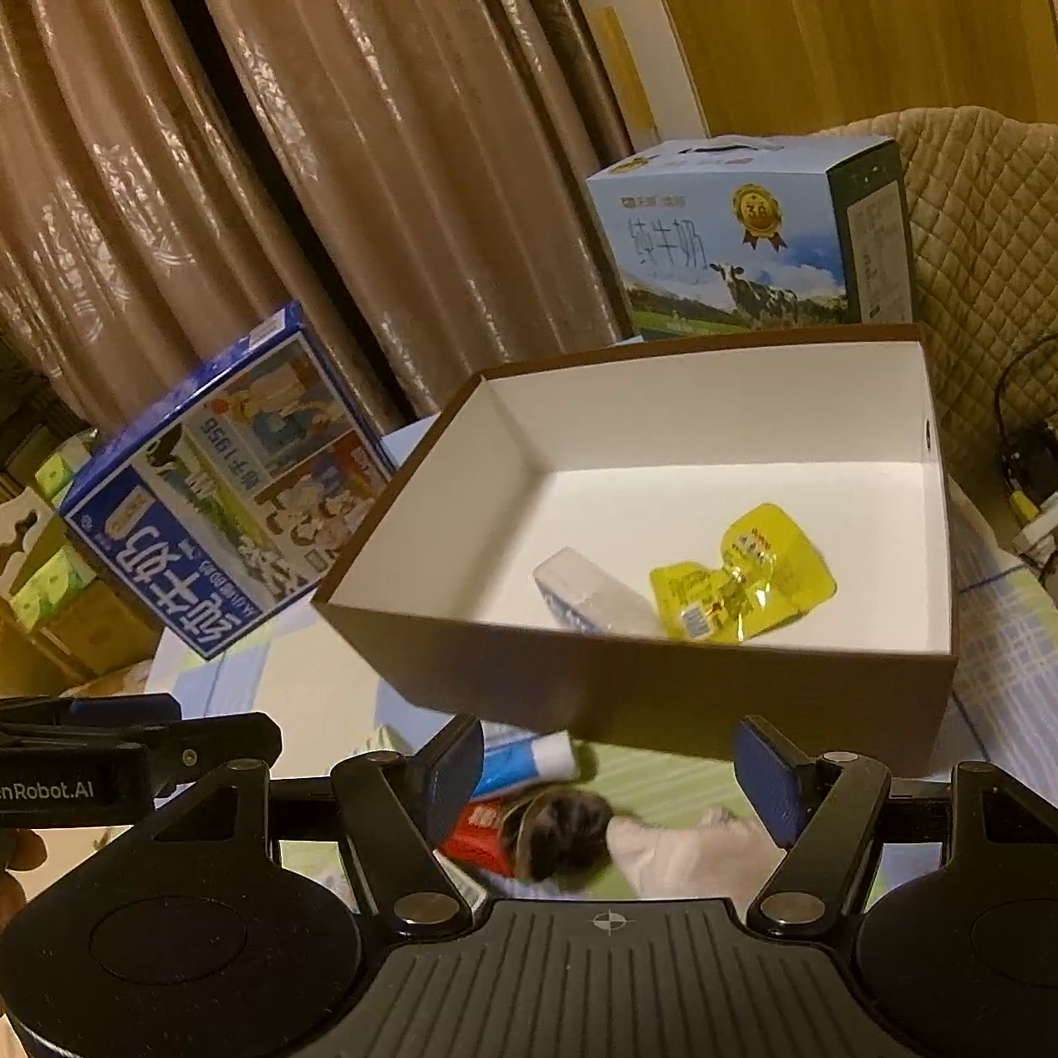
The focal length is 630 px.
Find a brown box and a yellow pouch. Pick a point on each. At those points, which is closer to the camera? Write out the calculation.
Brown box: pixel (621, 454), depth ≈ 52.6 cm
Yellow pouch: pixel (770, 578), depth ≈ 38.9 cm
Comparison: 38.9 < 52.6
Closer: yellow pouch
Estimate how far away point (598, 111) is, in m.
1.12
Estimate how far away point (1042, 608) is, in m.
0.32
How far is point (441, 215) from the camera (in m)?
1.28
